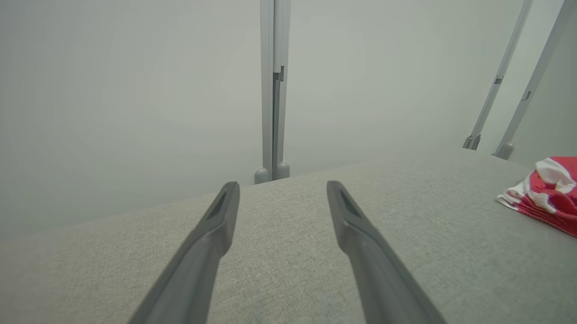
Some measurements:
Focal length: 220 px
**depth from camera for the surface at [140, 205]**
0.519 metres

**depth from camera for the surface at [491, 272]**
0.182 metres

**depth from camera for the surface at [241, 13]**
0.438 metres

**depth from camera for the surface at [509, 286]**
0.170 metres

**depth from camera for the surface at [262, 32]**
0.470 metres

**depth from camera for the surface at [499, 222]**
0.246 metres

